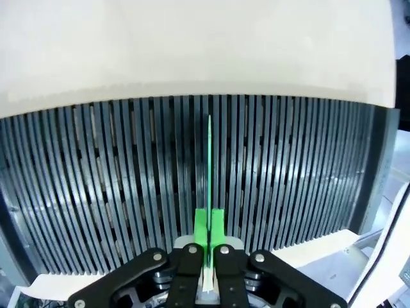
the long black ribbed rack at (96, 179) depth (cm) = 18.0
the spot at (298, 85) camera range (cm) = 22.1
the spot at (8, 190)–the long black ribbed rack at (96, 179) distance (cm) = 10.0
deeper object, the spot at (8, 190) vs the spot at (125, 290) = spot at (8, 190)
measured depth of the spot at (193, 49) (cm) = 18.7
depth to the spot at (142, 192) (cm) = 19.5
